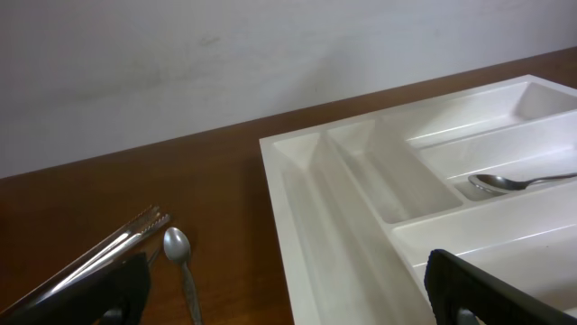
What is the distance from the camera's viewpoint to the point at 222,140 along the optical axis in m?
0.568

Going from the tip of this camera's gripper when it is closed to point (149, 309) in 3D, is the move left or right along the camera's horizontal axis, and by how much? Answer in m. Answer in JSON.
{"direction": "left", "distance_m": 0.136}

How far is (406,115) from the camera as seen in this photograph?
0.433 m

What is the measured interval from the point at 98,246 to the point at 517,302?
0.416 m

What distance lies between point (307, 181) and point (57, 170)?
0.528 metres

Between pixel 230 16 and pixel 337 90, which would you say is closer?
pixel 230 16

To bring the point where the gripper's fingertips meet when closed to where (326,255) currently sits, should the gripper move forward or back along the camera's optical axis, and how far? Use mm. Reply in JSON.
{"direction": "forward", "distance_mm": 206}

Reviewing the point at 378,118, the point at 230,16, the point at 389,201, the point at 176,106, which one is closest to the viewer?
the point at 389,201

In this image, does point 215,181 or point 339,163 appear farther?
point 215,181

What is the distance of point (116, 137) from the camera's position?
0.598 meters

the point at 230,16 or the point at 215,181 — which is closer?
the point at 215,181

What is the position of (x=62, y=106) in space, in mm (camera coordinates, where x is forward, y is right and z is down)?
(552, -432, -109)

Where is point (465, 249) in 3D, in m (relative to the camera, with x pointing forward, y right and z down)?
(0.273, 0.166, 0.081)

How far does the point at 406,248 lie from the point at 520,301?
0.702 feet

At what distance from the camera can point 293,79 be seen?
59.6 cm

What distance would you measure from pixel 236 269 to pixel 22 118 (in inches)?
21.79

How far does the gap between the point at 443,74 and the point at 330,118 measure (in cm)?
29.3

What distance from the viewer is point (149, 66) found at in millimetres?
542

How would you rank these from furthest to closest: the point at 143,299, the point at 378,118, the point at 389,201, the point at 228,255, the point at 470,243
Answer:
1. the point at 378,118
2. the point at 389,201
3. the point at 228,255
4. the point at 470,243
5. the point at 143,299

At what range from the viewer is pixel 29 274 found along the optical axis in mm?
353

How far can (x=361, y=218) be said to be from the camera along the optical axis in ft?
0.959

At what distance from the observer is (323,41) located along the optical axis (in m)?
0.568

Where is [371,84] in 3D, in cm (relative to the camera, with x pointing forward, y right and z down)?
(62.7, 17.7, -16.9)

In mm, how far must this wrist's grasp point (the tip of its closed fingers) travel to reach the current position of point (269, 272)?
215

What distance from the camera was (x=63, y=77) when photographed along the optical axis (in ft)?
1.737

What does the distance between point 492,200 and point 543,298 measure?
3.20 inches

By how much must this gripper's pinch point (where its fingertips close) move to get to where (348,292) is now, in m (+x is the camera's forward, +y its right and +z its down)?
(0.167, 0.054, 0.083)
